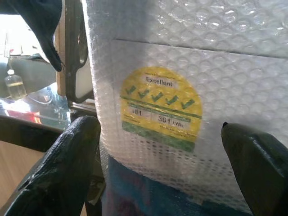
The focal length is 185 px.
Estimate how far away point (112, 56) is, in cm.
16.1
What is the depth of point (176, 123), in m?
0.173
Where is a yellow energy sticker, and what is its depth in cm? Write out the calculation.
Pixel: (159, 105)
Opposite edges: (121, 91), (201, 117)
Span in the image = sqrt((201 - 121)^2 + (117 - 91)^2) = 84 px
Real span ≈ 8.0 cm
Distance from the camera = focal length * real span / span in the image = 185 * 8.0 / 84 = 17.6 cm
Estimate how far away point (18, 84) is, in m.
0.916
